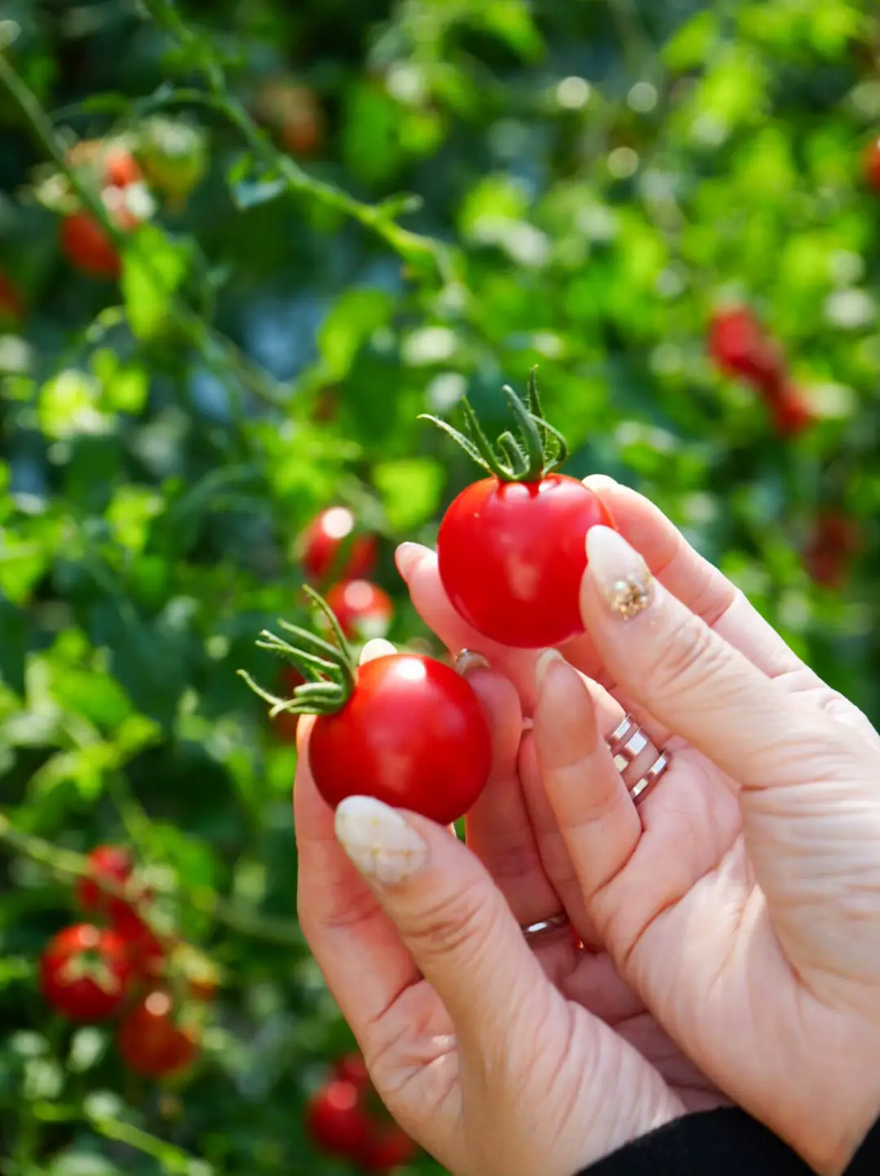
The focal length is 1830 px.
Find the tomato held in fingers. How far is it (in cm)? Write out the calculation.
Position in the image: (517, 535)
Edge pixels: (521, 648), (531, 375)
Span in the image = √((531 − 521)² + (648 − 375)²) = 273 px
True span ≈ 4.4 cm
Depth = focal length × true span / span in the image = 1830 × 4.4 / 273 = 29.5 cm
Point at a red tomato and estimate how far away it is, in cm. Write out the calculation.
Position in the image: (406, 739)
Edge pixels: (311, 739), (488, 741)
Span in the image = √((488 − 311)² + (741 − 739)²) = 177 px
True span ≈ 2.8 cm
Depth = focal length × true span / span in the image = 1830 × 2.8 / 177 = 28.9 cm
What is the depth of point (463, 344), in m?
0.392
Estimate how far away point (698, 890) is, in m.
0.310
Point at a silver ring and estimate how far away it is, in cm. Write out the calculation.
Position in the image: (630, 753)
Edge pixels: (621, 720), (650, 790)
Span in the image = √((650 − 621)² + (790 − 720)²) = 76 px
True span ≈ 1.4 cm
Depth = focal length × true span / span in the image = 1830 × 1.4 / 76 = 33.7 cm
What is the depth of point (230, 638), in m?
0.355
